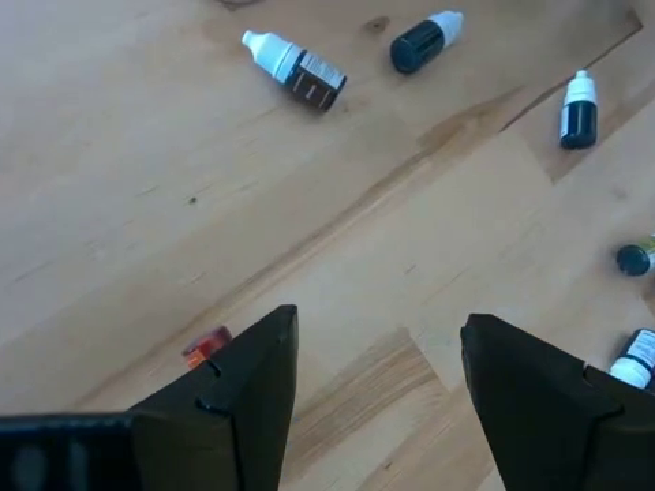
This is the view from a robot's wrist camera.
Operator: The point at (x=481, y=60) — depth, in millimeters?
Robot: about 250 millimeters
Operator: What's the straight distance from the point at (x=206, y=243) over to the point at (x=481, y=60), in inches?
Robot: about 7.3 inches
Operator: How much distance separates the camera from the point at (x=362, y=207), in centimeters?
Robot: about 21.1 centimeters
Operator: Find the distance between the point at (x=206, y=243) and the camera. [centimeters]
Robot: about 18.6 centimeters
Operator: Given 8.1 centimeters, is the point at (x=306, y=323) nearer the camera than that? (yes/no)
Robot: no
